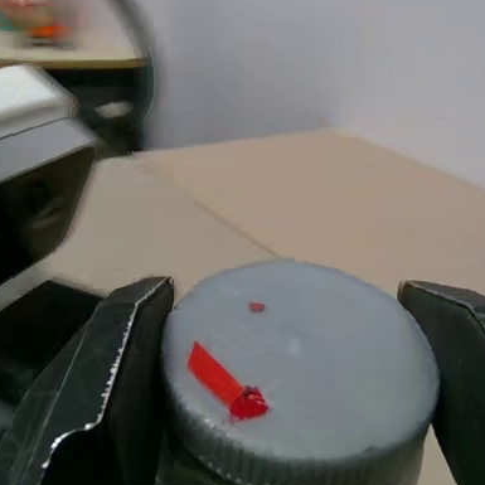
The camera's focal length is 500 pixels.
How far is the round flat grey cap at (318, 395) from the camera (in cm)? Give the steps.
Actual size ≈ 4.2 cm
Edge pixels: (161, 358), (429, 421)
Size in the image = √((429 − 161)² + (421 − 358)²) = 275 px
Depth = focal length × actual size / size in the image = 500 × 4.2 / 275 = 7.6 cm
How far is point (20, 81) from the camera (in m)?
0.116
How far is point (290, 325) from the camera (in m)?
0.086
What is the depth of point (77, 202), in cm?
12.6
